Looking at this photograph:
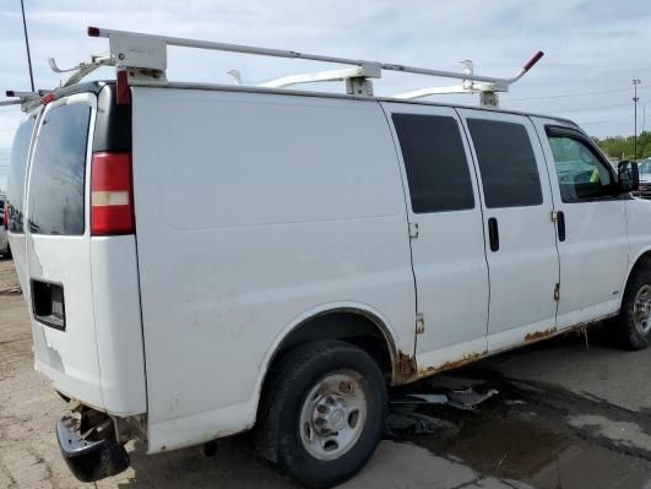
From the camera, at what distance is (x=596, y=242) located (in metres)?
5.33

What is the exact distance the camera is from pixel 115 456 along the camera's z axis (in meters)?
3.02

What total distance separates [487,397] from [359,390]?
1.57 metres

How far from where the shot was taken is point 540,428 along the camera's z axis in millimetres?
4319

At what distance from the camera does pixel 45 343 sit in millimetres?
3459

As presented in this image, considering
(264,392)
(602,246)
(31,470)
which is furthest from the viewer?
(602,246)

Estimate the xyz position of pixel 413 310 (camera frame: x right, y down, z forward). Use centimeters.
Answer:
(54, 40, 388)

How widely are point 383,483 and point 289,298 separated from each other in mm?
1231

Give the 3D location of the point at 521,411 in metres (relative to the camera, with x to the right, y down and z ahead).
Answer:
(1.44, 1.22, 4.64)

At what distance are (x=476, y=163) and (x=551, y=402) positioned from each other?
192 centimetres

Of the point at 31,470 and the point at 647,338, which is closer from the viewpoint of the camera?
the point at 31,470

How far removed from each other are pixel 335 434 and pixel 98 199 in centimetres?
182

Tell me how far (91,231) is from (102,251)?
0.12m

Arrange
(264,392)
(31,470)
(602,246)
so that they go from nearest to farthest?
(264,392), (31,470), (602,246)

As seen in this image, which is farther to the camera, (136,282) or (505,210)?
(505,210)

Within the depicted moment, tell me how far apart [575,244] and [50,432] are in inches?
167

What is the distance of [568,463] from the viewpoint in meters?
3.78

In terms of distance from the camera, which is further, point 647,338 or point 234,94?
point 647,338

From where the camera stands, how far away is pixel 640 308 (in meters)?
6.00

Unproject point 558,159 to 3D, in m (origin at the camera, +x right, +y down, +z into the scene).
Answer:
(1.87, -0.68, 5.14)

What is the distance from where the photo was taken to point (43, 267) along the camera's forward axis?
130 inches

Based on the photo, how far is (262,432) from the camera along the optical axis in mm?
3317

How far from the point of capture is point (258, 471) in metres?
3.85
